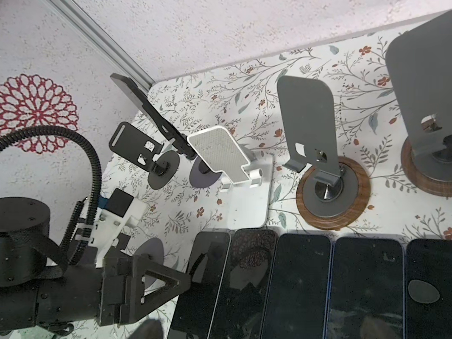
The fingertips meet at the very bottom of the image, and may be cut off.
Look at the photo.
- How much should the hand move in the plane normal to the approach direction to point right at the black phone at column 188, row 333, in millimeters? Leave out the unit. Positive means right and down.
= [-93, 248]
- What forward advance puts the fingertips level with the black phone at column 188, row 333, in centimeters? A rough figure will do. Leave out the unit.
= 18
